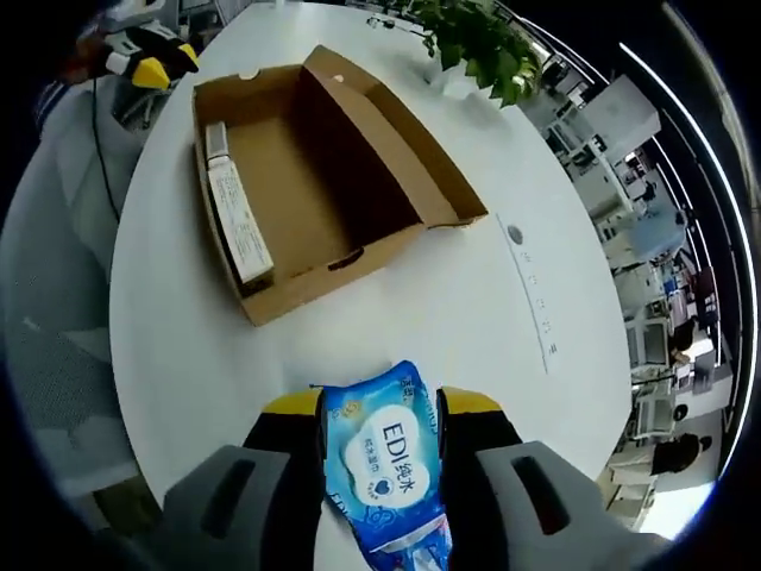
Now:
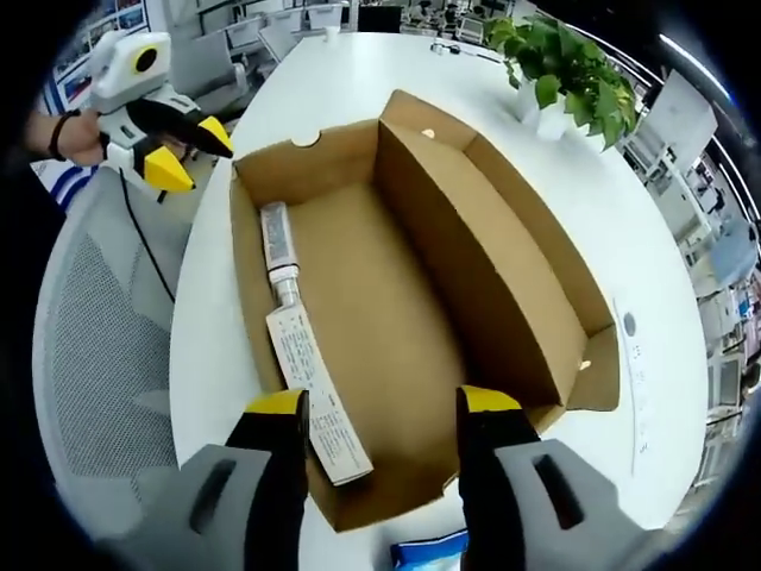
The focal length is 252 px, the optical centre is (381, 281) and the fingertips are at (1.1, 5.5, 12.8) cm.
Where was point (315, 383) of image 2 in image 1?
[237, 204]
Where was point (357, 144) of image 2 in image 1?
[283, 81]
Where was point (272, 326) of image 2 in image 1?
[212, 175]
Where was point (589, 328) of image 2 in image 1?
[460, 211]
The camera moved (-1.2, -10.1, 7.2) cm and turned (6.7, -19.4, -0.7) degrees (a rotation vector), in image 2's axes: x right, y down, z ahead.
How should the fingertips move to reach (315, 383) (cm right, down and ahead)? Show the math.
Same point in image 1: (237, 204)
Lens distortion: too large to triangulate
Depth by eye ≈ 13.7 cm
Right of the camera ≈ -3.9 cm
Down from the camera ≈ 6.1 cm
Offset = (right, down, depth) − fingertips = (-3.9, 6.1, 13.7) − (1.1, 5.5, 12.8) = (-5.0, 0.6, 0.9) cm
Would the fingertips close on that exact spot? no
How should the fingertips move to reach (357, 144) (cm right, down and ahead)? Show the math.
Same point in image 1: (283, 81)
Lens distortion: too large to triangulate
Depth by eye ≈ 23.0 cm
Right of the camera ≈ -2.5 cm
Down from the camera ≈ -14.1 cm
Offset = (right, down, depth) − fingertips = (-2.5, -14.1, 23.0) − (1.1, 5.5, 12.8) = (-3.6, -19.6, 10.2) cm
Would the fingertips close on that exact spot? no
